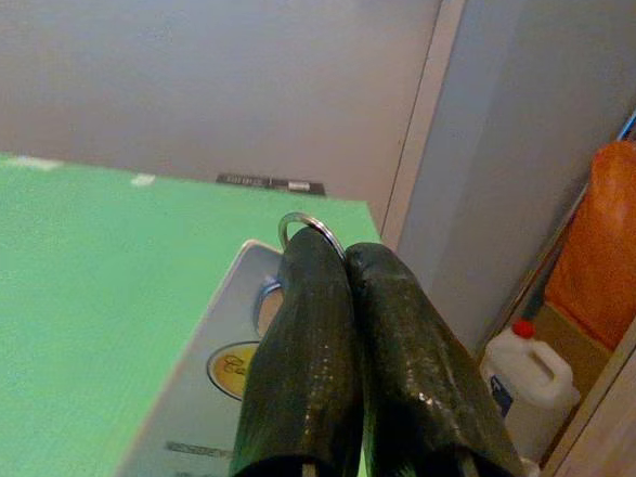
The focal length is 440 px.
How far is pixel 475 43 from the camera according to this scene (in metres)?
0.68

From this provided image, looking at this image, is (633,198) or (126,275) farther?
(633,198)

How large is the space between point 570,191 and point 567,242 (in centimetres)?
11.5

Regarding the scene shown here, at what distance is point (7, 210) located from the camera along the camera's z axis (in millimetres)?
346

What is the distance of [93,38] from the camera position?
58.0 centimetres

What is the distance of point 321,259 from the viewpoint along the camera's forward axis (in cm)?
8.1

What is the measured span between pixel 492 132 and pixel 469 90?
0.293 feet

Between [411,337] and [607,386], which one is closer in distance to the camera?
[411,337]

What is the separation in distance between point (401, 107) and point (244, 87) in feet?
0.82

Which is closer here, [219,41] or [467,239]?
[219,41]

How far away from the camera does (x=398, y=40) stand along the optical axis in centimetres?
65.4

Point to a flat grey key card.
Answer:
[220, 381]

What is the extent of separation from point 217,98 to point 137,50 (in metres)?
0.12

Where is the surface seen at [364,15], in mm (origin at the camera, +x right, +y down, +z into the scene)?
(68, -325, 631)

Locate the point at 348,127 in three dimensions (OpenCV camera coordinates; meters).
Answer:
(0.048, -0.178, 0.699)

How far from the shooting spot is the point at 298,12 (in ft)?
2.02

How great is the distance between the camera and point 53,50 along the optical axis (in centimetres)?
57.7

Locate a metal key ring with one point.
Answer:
(308, 223)

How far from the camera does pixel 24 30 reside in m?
0.56

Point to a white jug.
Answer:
[526, 378]
